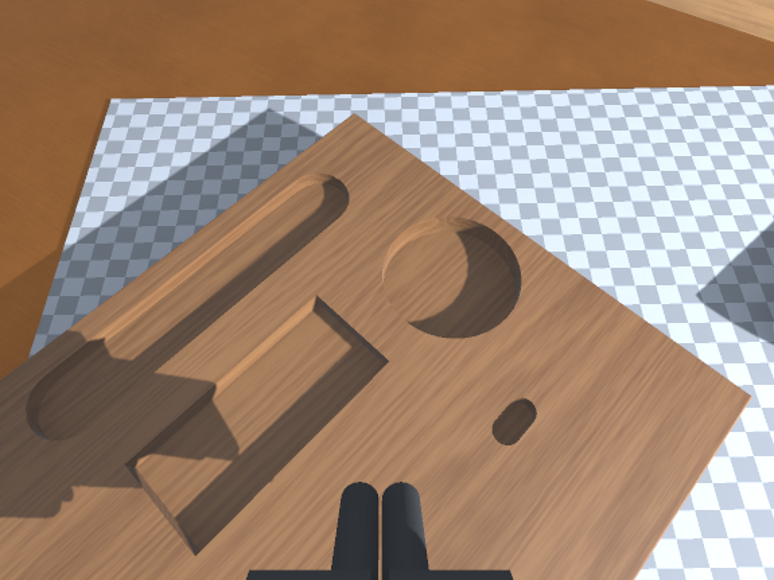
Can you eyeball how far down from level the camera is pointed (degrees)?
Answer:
63
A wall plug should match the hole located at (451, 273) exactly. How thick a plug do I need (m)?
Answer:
0.05
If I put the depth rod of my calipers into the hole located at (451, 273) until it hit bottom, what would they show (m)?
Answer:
0.01
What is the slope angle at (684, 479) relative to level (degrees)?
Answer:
0
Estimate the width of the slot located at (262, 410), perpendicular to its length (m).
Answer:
0.03
